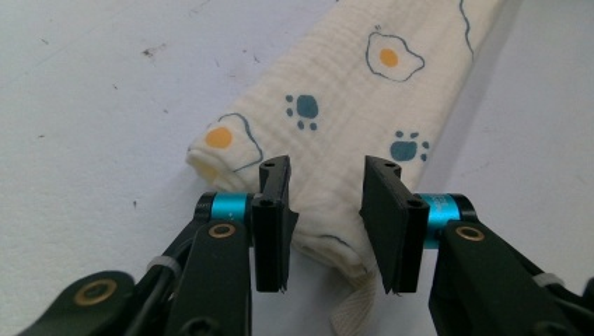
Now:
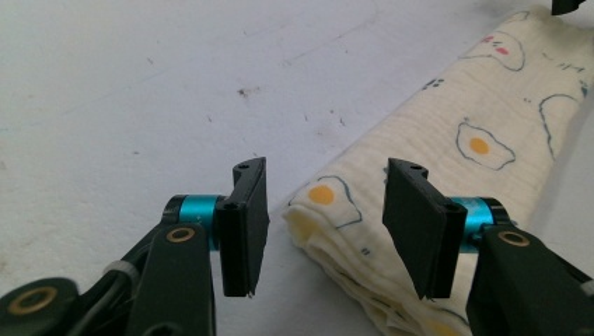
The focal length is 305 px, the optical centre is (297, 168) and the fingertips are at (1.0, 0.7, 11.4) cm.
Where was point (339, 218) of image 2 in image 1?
[237, 161]
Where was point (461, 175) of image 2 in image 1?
[368, 94]
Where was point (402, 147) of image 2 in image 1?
[307, 69]
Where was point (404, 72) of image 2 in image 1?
out of view
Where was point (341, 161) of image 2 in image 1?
[243, 96]
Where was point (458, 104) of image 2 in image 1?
[370, 11]
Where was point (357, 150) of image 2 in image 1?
[260, 81]
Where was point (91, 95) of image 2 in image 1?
out of view
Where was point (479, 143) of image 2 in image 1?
[389, 55]
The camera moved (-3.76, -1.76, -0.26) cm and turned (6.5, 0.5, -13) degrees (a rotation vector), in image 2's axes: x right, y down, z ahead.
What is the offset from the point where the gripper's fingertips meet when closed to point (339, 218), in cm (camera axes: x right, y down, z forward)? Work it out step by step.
Same point in image 1: (237, 161)
Lens distortion: small
Corrected for the turn = (237, 161) rotated by (-6.5, -0.5, 13) degrees = (233, 182)
Parallax in x = 233 - 339 = -106 px
Pixels from centre = 233 - 297 = -64 px
Depth = (focal length * move right - pixels from centre * move ahead) / parallax = (305 * (-3.76) - (-64) * (-0.26)) / (-106) = (-1146.8 - 16.64) / (-106) = -1163.44 / (-106) = 11.0 cm
Right of the camera = (x - centre x) * depth / focal length = (339 - 297) * 11.0 / 305 = 1.5 cm
Down from the camera = (y - centre y) * depth / focal length = (218 - 168) * 11.0 / 305 = 1.8 cm
From the fingertips = (right, down, depth) - fingertips = (1.5, 1.8, 11.0) - (1.0, 0.7, 11.4) = (0.5, 1.1, -0.4) cm
Would closing now pinch that exact spot? yes
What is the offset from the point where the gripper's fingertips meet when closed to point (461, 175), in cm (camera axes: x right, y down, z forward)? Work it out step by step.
Same point in image 1: (368, 94)
Lens distortion: small
Corrected for the turn = (368, 94) rotated by (-6.5, -0.5, 13) degrees = (375, 147)
Parallax in x = 375 - 461 = -86 px
Pixels from centre = 375 - 297 = 78 px
Depth = (focal length * move right - pixels from centre * move ahead) / parallax = (305 * (-3.76) - 78 * (-0.26)) / (-86) = (-1146.8 - (-20.28)) / (-86) = -1126.52 / (-86) = 13.1 cm
Right of the camera = (x - centre x) * depth / focal length = (461 - 297) * 13.1 / 305 = 7.0 cm
Down from the camera = (y - centre y) * depth / focal length = (175 - 168) * 13.1 / 305 = 0.3 cm
From the fingertips = (right, down, depth) - fingertips = (7.0, 0.3, 13.1) - (1.0, 0.7, 11.4) = (6.0, -0.4, 1.7) cm
Would closing now pinch that exact spot? no
